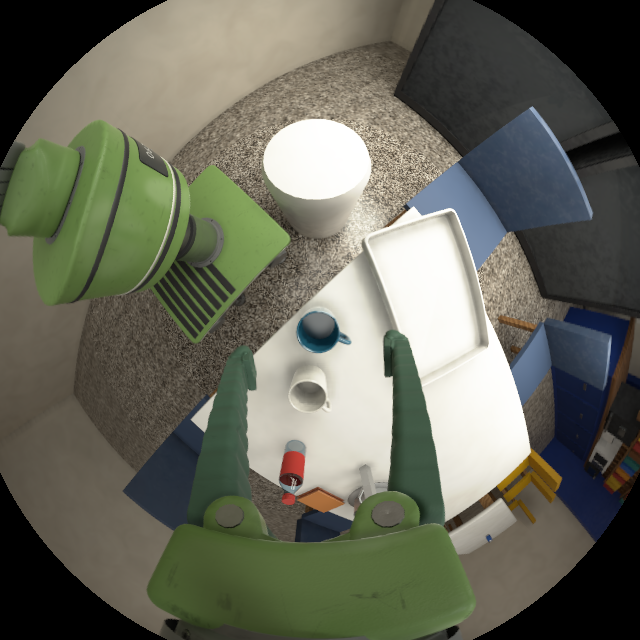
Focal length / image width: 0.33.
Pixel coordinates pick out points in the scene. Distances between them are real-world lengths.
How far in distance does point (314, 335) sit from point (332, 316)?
0.381 feet

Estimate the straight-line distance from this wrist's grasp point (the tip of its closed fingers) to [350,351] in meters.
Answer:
0.325

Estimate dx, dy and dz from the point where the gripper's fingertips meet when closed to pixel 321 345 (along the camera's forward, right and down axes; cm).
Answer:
(25.0, 0.5, 1.8)

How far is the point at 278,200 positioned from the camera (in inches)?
26.44

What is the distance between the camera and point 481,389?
1.875ft

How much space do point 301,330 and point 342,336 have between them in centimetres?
9.8

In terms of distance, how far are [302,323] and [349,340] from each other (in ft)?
0.418

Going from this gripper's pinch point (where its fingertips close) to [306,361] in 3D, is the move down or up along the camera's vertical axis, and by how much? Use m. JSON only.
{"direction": "down", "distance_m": 0.069}

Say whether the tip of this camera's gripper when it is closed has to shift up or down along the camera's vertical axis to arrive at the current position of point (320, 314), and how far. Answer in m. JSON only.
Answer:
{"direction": "up", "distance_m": 0.053}

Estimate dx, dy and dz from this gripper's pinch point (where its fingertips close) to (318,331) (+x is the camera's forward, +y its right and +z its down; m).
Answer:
(0.296, -0.002, -0.011)

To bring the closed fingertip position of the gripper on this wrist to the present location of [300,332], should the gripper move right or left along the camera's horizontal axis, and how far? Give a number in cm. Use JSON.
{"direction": "left", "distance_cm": 4.1}

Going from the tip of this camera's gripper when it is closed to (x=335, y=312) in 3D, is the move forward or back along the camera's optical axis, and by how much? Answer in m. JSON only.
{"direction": "forward", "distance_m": 0.294}

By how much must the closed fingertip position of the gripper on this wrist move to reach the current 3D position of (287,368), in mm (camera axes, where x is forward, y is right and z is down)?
(321, -84, 89)

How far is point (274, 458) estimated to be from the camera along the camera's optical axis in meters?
0.616

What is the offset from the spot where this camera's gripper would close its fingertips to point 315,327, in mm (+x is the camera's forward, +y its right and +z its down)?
(294, -9, -21)

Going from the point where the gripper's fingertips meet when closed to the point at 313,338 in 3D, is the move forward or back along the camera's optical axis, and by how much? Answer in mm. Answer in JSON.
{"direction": "forward", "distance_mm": 299}

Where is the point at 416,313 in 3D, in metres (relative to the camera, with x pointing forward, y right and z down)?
(0.518, 0.251, -0.017)

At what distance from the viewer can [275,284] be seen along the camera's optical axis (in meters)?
1.242

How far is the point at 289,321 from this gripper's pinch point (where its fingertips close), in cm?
30.9

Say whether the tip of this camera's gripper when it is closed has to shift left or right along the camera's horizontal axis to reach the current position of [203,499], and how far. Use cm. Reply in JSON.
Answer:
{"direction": "left", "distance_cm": 3.8}
